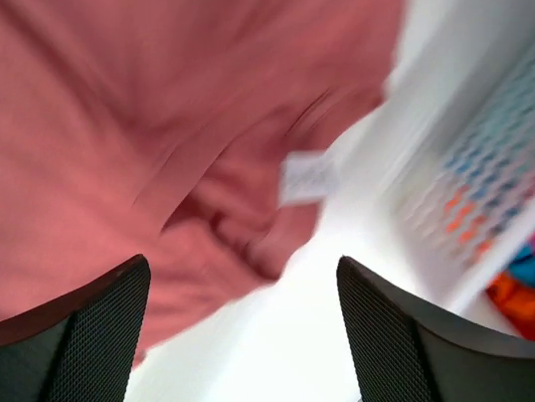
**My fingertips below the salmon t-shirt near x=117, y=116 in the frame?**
Yes.

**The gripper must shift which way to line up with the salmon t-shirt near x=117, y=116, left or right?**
That's left.

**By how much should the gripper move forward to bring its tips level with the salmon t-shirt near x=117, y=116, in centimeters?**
9.0 cm from the fingertips.

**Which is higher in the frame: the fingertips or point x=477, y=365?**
In the frame, the fingertips appear higher than point x=477, y=365.

